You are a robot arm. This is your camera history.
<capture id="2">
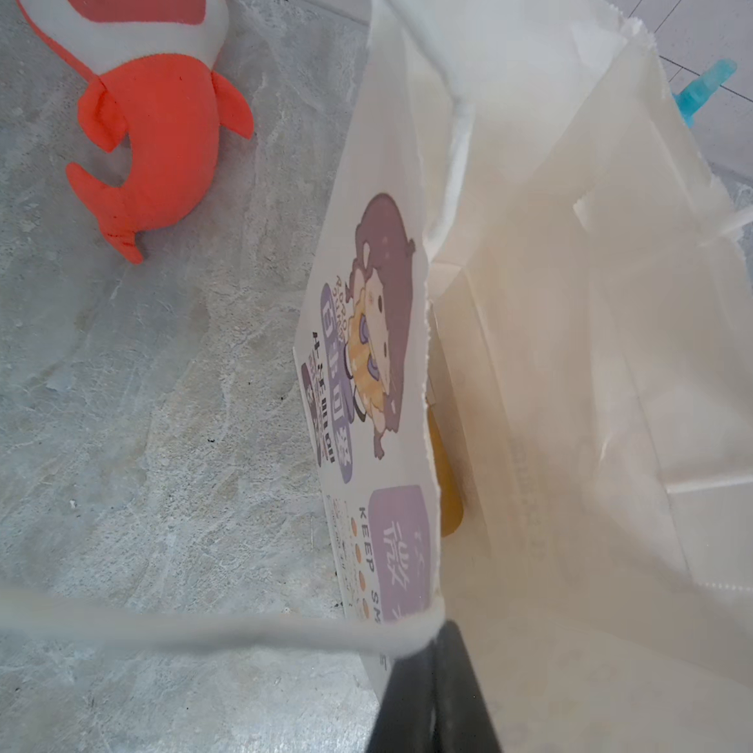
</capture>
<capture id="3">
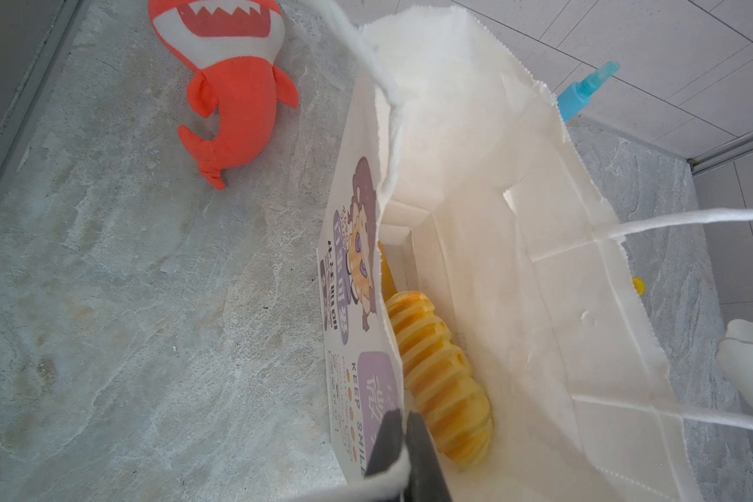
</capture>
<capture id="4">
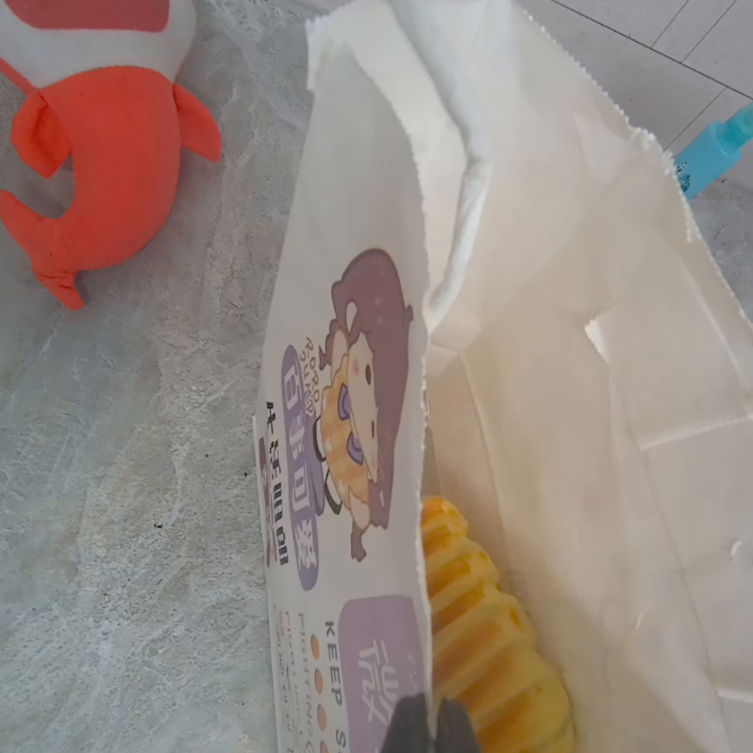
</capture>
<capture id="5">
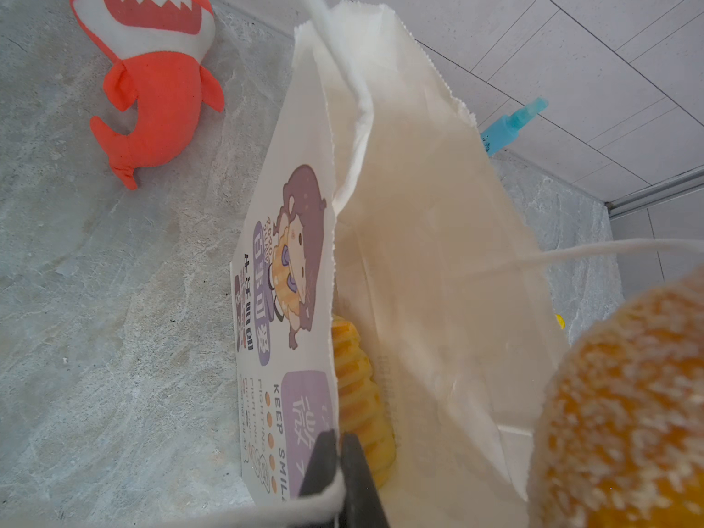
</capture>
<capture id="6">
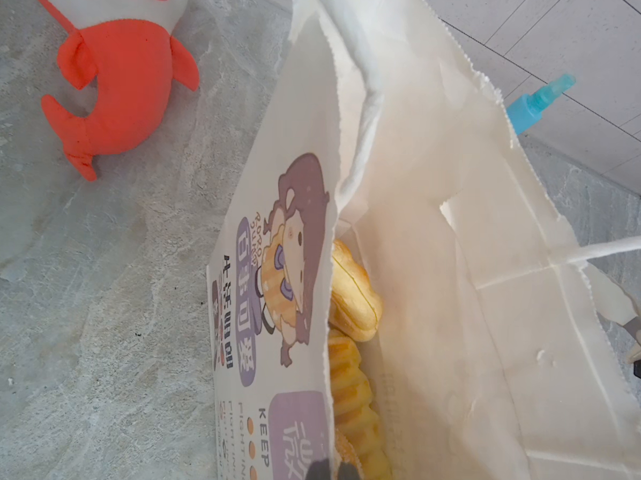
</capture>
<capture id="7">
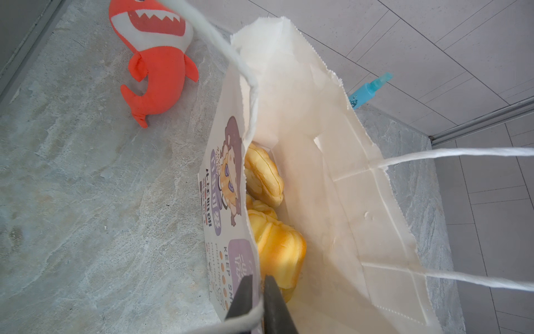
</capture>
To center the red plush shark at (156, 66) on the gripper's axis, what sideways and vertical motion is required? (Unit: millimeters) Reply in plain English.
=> Shift it 166 mm to the left and 101 mm up.
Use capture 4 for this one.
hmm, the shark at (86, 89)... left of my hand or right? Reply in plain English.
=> The shark at (86, 89)? left.
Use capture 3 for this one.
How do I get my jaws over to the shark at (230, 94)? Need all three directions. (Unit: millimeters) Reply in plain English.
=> The move is 171 mm to the left, 93 mm up and 284 mm forward.
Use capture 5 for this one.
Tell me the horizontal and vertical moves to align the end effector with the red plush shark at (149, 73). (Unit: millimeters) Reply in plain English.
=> It needs 171 mm to the left and 111 mm up.
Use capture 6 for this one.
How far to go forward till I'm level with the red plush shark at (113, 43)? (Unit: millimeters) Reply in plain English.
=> Estimated 280 mm.
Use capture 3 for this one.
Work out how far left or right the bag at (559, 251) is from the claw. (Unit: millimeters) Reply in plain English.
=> 100 mm to the right or so.
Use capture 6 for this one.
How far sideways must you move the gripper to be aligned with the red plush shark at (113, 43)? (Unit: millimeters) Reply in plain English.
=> Best guess: 171 mm to the left.
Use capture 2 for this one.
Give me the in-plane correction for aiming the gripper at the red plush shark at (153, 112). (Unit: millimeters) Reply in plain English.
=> You'd go 180 mm to the left and 112 mm up.
